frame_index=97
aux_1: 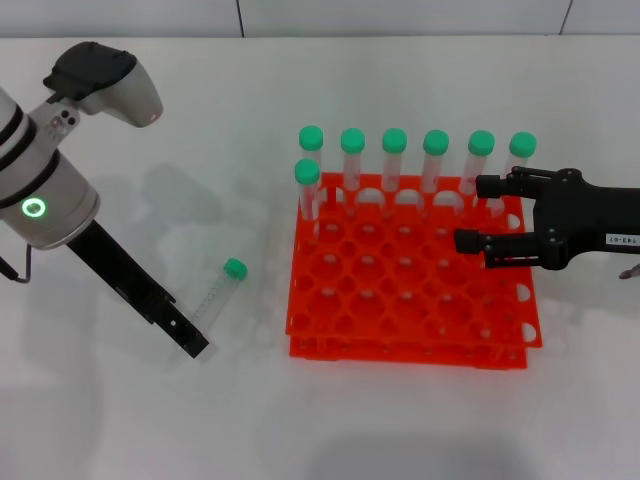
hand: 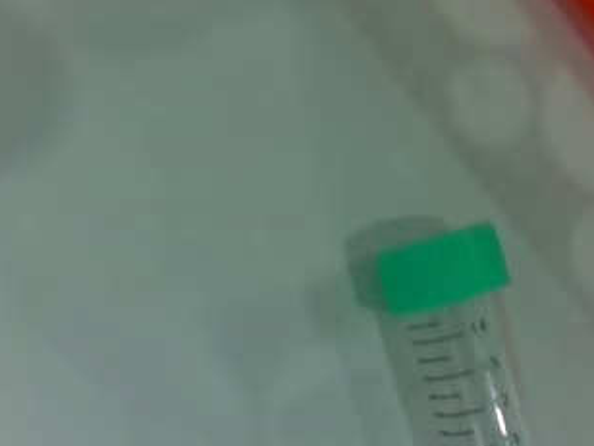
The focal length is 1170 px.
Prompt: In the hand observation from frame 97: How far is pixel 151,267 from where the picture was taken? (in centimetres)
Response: Somewhere near 18.4 cm.

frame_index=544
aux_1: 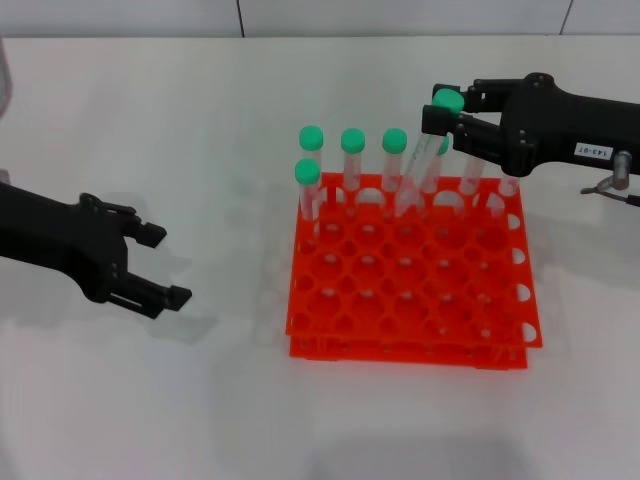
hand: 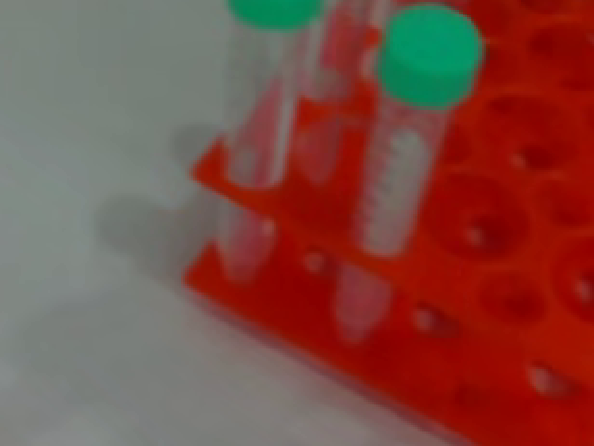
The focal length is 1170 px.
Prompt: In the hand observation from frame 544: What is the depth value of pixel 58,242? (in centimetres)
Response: Estimated at 33.4 cm.

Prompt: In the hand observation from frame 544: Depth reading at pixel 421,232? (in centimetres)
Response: About 28.4 cm.

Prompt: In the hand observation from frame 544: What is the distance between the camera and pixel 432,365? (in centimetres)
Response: 31.4 cm.

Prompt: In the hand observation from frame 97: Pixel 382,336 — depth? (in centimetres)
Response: 19.7 cm or so.

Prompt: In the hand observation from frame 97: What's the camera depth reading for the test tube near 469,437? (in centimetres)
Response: Roughly 19.0 cm.

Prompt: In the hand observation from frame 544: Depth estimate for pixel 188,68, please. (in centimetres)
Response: It's 38.4 cm away.

